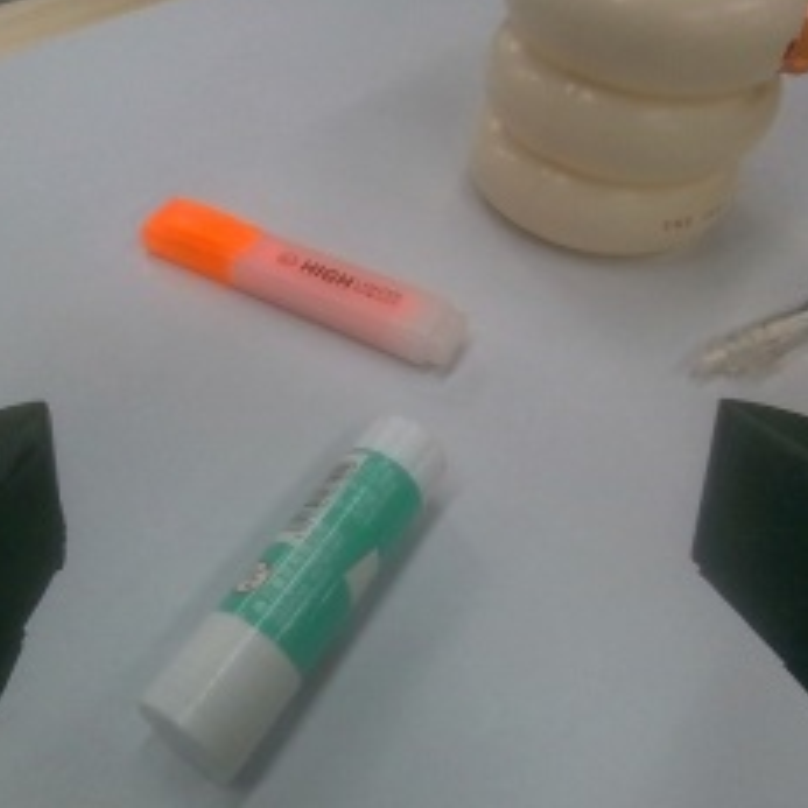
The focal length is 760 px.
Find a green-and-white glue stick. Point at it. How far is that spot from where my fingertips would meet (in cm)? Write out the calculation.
Where the fingertips would meet: pixel (369, 439), depth ≈ 11.4 cm
Green-and-white glue stick: pixel (299, 589), depth ≈ 17.3 cm
Forward = object depth − fingertip depth = 17.3 − 11.4 = 5.9 cm
Right of the fingertips ≈ -1.1 cm
Down from the fingertips ≈ 3.8 cm
Straight-line distance = √(forward² + right² + down²) = √(5.9² + (-1.1)² + 3.8²) = 7.1 cm
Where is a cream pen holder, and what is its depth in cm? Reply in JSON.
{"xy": [627, 127], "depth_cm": 24.5}
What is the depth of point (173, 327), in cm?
26.0
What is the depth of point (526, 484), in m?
0.222
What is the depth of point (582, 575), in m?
0.203
